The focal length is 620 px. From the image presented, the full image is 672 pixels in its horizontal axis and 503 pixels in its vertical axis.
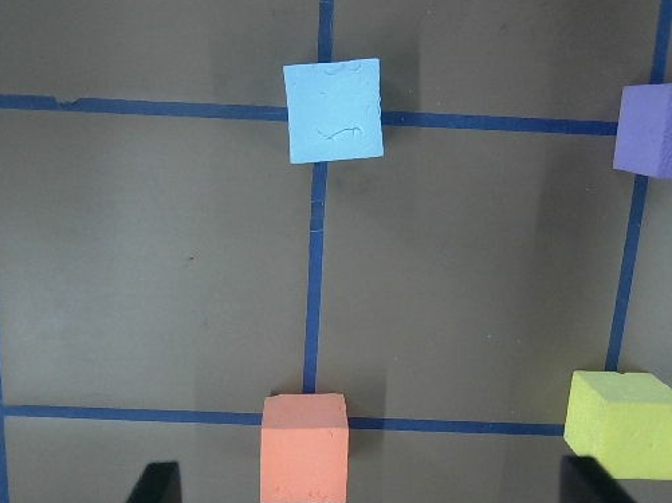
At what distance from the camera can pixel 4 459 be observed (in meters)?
0.492

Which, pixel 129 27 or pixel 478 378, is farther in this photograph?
pixel 478 378

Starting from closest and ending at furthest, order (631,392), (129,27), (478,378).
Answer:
1. (129,27)
2. (631,392)
3. (478,378)

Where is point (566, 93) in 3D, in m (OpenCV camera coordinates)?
(0.164, -0.113, 0.447)

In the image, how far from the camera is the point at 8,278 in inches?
18.15

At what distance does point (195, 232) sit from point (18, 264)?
5.31 inches

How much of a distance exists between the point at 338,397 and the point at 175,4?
309mm

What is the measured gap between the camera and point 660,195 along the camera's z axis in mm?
465

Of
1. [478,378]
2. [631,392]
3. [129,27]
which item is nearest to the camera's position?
[129,27]

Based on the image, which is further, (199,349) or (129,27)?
(199,349)

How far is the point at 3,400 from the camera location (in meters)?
0.481

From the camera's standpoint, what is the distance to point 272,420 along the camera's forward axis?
17.44 inches

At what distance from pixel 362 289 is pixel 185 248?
0.136 meters

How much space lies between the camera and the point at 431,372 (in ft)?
1.603

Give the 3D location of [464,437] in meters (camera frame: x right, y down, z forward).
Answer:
(0.103, 0.149, 0.501)

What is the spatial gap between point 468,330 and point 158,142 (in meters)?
0.270

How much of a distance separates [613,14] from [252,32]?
251mm

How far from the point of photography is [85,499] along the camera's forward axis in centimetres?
50.2

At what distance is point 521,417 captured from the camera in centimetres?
49.9

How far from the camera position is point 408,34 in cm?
43.5

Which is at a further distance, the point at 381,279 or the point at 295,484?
the point at 381,279

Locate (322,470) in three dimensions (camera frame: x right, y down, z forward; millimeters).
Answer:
(-9, 153, 437)

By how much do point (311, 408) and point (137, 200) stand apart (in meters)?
0.200
